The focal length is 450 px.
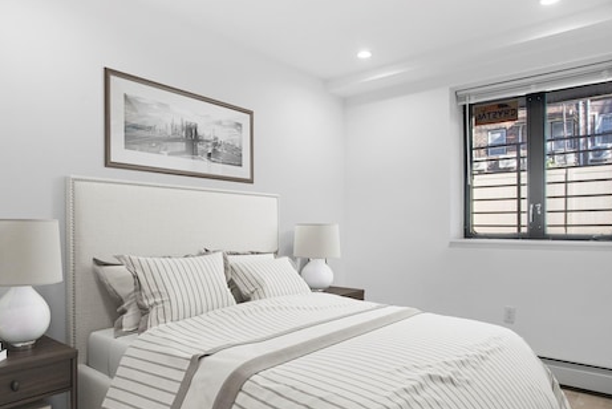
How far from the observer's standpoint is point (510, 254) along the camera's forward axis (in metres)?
3.57

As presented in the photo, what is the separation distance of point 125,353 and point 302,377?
0.89 metres

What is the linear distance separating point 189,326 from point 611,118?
331 cm

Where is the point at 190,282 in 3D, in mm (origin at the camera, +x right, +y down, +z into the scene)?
(-616, 415, 2345)

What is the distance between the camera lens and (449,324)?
7.31 feet

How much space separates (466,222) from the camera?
4.01 m

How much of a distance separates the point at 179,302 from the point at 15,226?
2.67 ft

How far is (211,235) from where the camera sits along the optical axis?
3.06 meters

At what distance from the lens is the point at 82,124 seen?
8.21 feet

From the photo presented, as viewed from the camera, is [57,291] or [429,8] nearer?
[57,291]

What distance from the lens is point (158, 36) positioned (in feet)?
9.60

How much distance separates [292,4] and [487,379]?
240cm

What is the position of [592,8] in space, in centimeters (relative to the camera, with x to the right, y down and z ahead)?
(183, -125, 303)

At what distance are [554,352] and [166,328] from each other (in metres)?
2.87

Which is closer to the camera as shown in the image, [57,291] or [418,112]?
[57,291]

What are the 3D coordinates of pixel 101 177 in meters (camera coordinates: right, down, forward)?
(-1.19, -0.16, 2.57)

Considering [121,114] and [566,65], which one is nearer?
[121,114]

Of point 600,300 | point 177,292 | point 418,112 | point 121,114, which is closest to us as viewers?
point 177,292

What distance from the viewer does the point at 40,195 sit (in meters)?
2.30

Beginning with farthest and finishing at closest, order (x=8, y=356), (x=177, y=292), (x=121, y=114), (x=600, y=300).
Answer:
(x=600, y=300)
(x=121, y=114)
(x=177, y=292)
(x=8, y=356)

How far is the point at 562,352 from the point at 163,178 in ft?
10.2

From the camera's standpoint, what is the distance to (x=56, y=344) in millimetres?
1981

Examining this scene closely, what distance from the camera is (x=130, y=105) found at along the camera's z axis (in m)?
2.73
